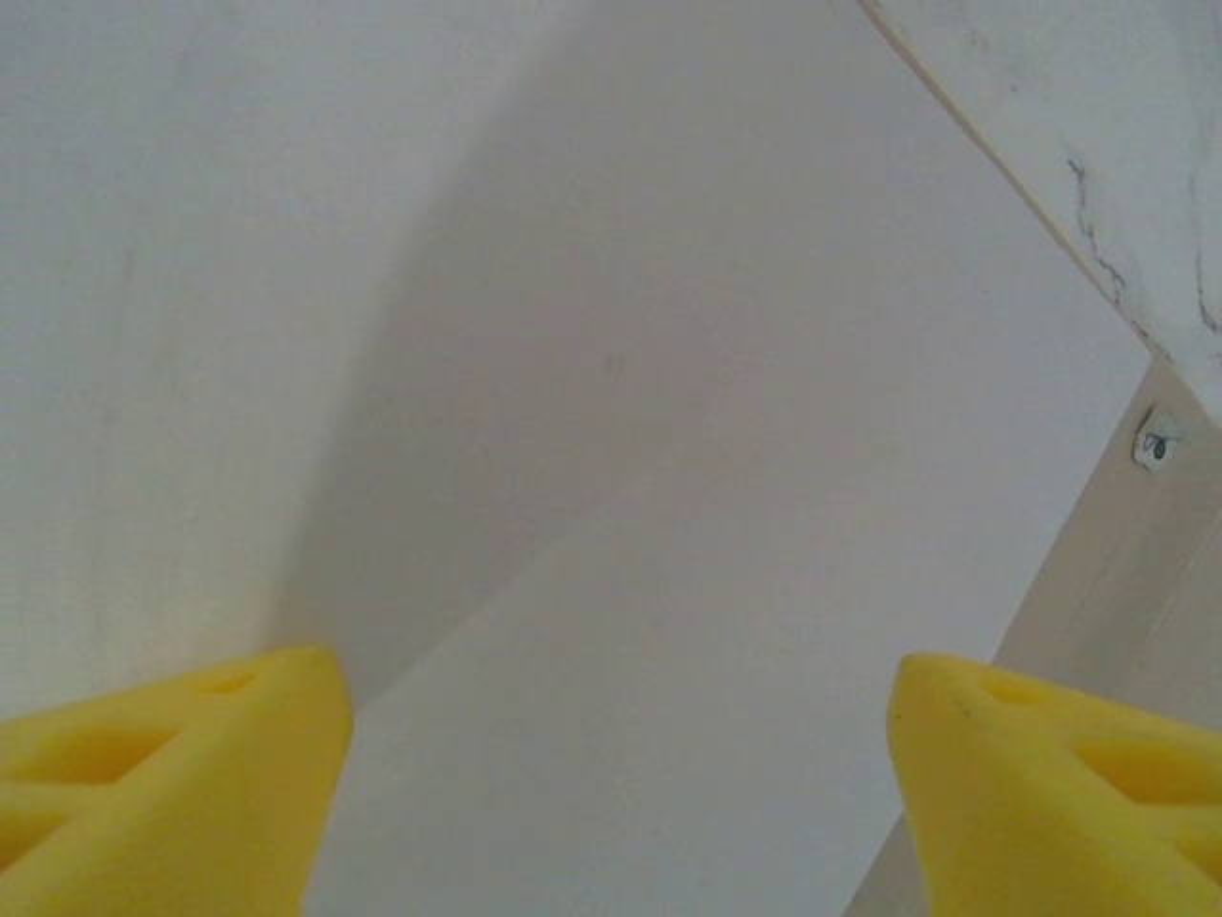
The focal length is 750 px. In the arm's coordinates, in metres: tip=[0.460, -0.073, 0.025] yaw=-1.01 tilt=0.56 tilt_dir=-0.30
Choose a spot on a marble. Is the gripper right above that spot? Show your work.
Marble: at (1093, 100)
Going straight down, the gripper lands at: (584, 656)
Error right in the image ≈ 0.092 m
Error up in the image ≈ 0.084 m
Image right, in the arm's axes = (cos(yaw), sin(yaw)) = (cos(-1.01), sin(-1.01)) = (0.532, -0.847)
Image up, in the arm's axes = (-sin(yaw), cos(yaw)) = (0.847, 0.532)
Move = error right * image right + error up * image up = 0.092 * (0.532, -0.847) + 0.084 * (0.847, 0.532) = (0.120, -0.033) m
Goal = tip + move = (0.460, -0.073) + (0.120, -0.033) = (0.580, -0.106) m
Length of the move = sqrt(0.120^2 + (-0.033)^2) = 0.124 m
Lined up (within 0.02 m)? 0.124 >= 0.02, so no
